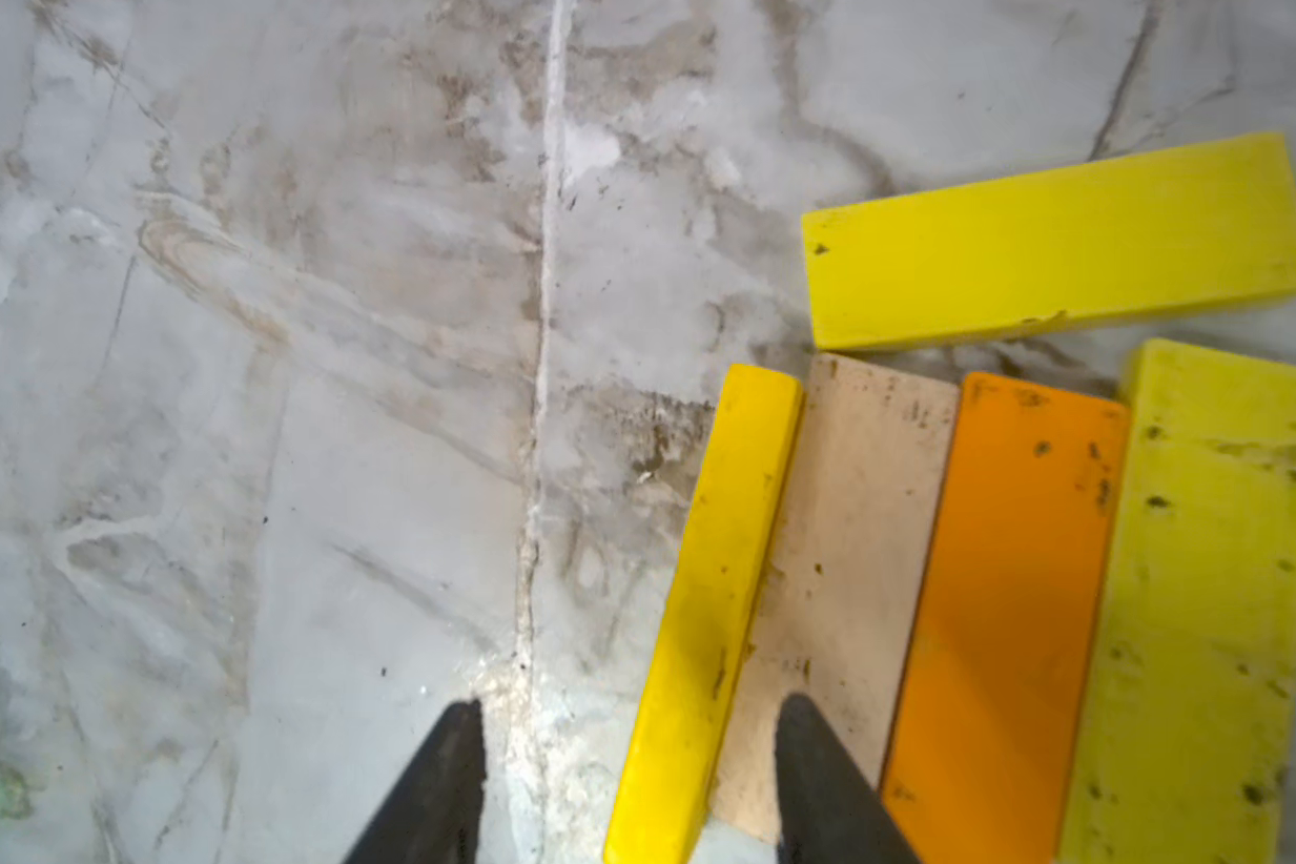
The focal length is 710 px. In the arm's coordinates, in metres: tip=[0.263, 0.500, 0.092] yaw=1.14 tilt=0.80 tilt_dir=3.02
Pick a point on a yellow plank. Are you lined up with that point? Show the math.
Yellow plank: pixel (697, 653)
Spot straight below the gripper: (699, 691)
Error right in the image ≈ -0.001 m
Error up in the image ≈ 0.006 m
Image right, in the arm's axes = (cos(yaw), sin(yaw)) = (cos(1.14), sin(1.14)) = (0.418, 0.909)
Image up, in the arm's axes = (-sin(yaw), cos(yaw)) = (-0.909, 0.418)
Move = error right × image right + error up × image up = -0.001 × (0.418, 0.909) + 0.006 × (-0.909, 0.418) = (-0.006, 0.002) m
Goal = tip + move = (0.263, 0.500) + (-0.006, 0.002) = (0.257, 0.502) m
Distance to move = √((-0.006)² + 0.002²) = 0.006 m
Lined up (within 0.02 m)? 0.006 < 0.02, so yes
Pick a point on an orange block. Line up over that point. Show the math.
Orange block: pixel (978, 767)
Spot straight below the gripper: (699, 691)
Error right in the image ≈ 0.048 m
Error up in the image ≈ -0.012 m
Image right, in the arm's axes = (cos(yaw), sin(yaw)) = (cos(1.14), sin(1.14)) = (0.418, 0.909)
Image up, in the arm's axes = (-sin(yaw), cos(yaw)) = (-0.909, 0.418)
Move = error right × image right + error up × image up = 0.048 × (0.418, 0.909) + (-0.012) × (-0.909, 0.418) = (0.031, 0.039) m
Goal = tip + move = (0.263, 0.500) + (0.031, 0.039) = (0.294, 0.539) m
Distance to move = √(0.031² + 0.039²) = 0.050 m
Already lined up (within 0.02 m)? 0.050 ≥ 0.02, so no
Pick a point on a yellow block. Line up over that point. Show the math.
Yellow block: pixel (1174, 802)
Spot straight below the gripper: (699, 691)
Error right in the image ≈ 0.078 m
Error up in the image ≈ -0.014 m
Image right, in the arm's axes = (cos(yaw), sin(yaw)) = (cos(1.14), sin(1.14)) = (0.418, 0.909)
Image up, in the arm's axes = (-sin(yaw), cos(yaw)) = (-0.909, 0.418)
Move = error right × image right + error up × image up = 0.078 × (0.418, 0.909) + (-0.014) × (-0.909, 0.418) = (0.045, 0.065) m
Goal = tip + move = (0.263, 0.500) + (0.045, 0.065) = (0.308, 0.565) m
Distance to move = √(0.045² + 0.065²) = 0.079 m
Already lined up (within 0.02 m)? 0.079 ≥ 0.02, so no
